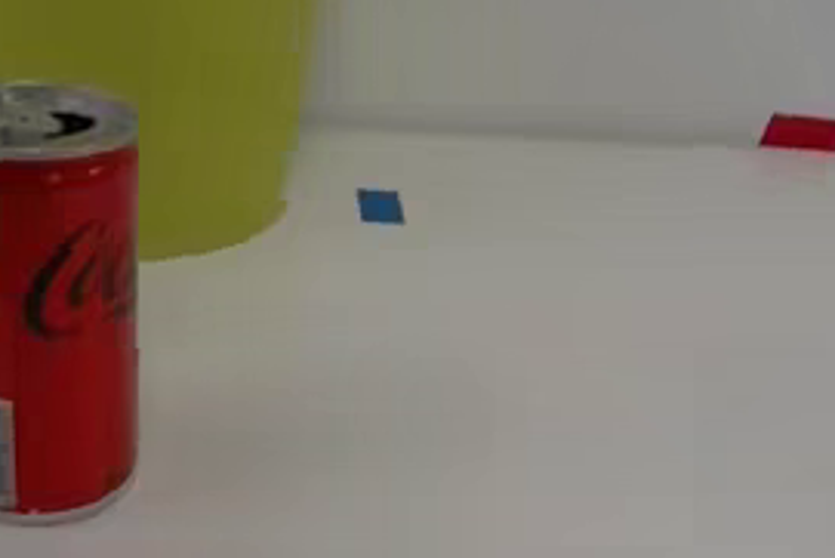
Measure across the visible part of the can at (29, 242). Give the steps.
Real span ≈ 11.3 cm
Endpoints: (29, 84), (29, 519)
Apparent span = 519 - 84 = 435 px
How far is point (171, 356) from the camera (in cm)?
40.7
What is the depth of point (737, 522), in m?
0.34
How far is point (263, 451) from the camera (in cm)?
35.9
